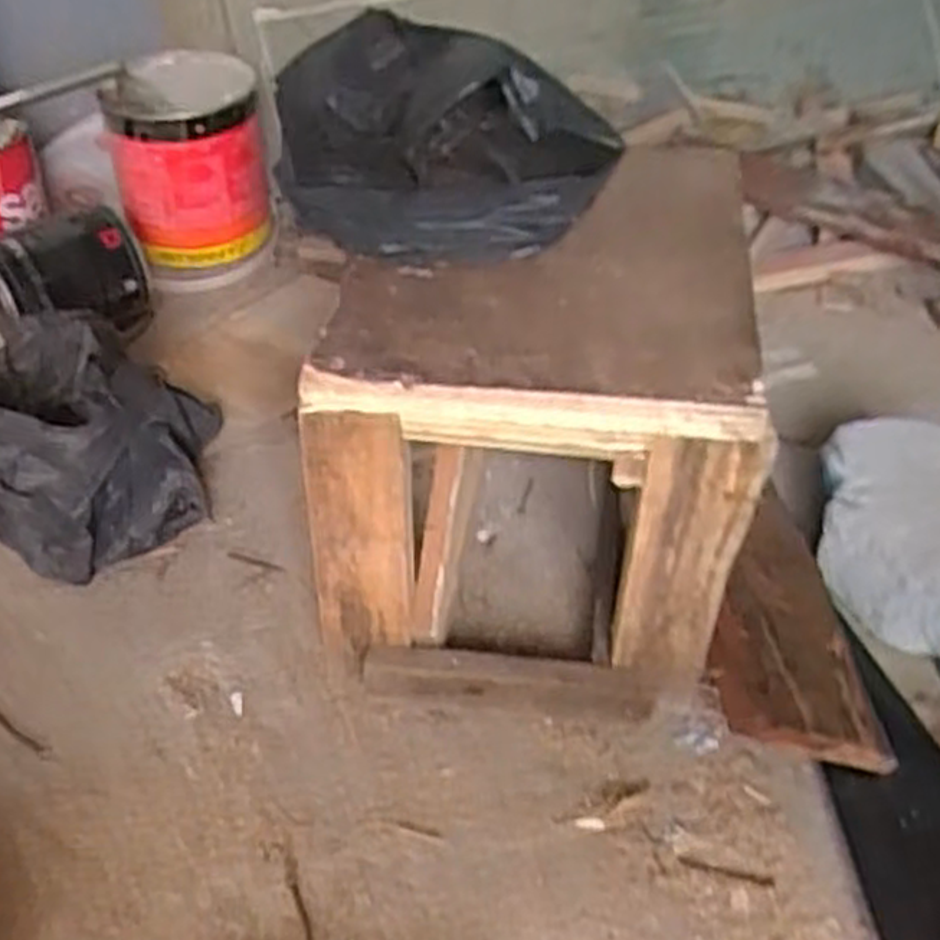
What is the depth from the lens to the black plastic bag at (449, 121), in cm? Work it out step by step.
Opposite edges: (281, 141), (623, 141)
Real size parallel to the image plane ≈ 20.4 cm
Apparent size = 623 - 281 = 342 px
Focal length ≈ 1070 px
Distance from the camera = focal length · real size / apparent size = 1070 · 20.4 / 342 = 63.8 cm
